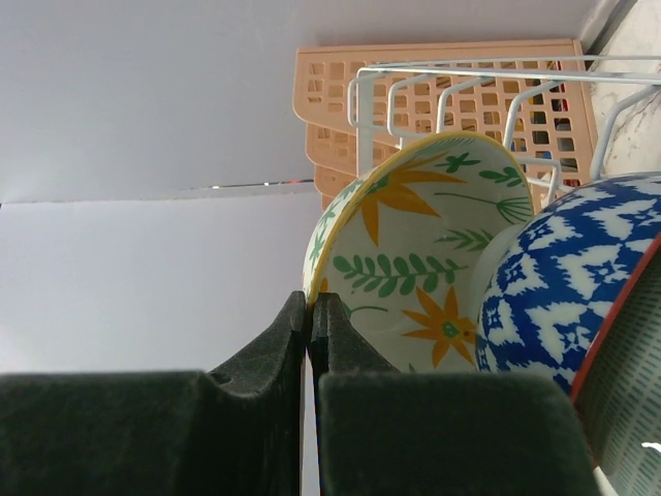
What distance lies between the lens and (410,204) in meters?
0.19

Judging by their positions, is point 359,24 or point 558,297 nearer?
point 558,297

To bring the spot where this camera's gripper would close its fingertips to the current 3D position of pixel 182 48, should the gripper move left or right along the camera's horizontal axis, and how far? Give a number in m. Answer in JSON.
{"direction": "left", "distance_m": 0.151}

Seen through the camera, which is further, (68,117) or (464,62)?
(68,117)

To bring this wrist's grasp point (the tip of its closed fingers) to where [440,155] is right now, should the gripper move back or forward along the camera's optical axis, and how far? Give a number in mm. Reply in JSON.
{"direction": "forward", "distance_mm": 27}

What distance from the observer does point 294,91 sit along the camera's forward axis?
39.9 centimetres

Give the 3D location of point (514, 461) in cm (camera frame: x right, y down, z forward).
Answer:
(1.4, 1.6, 3.0)

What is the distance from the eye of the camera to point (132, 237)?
750mm

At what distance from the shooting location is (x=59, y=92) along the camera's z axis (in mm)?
489

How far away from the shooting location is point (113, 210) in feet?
2.54

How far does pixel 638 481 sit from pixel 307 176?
2.096ft

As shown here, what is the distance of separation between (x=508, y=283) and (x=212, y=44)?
1.352ft

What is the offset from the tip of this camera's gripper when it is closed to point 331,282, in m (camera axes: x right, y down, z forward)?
(0.006, -0.004, 0.030)

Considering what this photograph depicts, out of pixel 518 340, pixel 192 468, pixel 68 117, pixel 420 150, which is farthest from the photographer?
pixel 68 117

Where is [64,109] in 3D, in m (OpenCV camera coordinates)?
(-0.346, -0.182, 0.519)

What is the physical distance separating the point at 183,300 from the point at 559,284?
2.213 ft

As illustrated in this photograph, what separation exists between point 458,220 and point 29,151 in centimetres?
68.2

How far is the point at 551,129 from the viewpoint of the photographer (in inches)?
14.21

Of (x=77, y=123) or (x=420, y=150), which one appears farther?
(x=77, y=123)

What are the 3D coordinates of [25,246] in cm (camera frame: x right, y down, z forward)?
(-59.0, -0.7, 77.2)

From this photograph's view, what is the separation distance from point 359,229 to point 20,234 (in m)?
0.86

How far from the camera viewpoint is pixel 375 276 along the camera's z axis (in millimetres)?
195

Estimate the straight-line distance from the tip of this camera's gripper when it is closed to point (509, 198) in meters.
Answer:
0.11

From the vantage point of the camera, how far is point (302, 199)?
0.73 meters

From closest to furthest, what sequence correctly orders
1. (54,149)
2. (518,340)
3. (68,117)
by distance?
(518,340), (68,117), (54,149)

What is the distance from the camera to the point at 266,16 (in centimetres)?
38.4

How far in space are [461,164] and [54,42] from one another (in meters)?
0.45
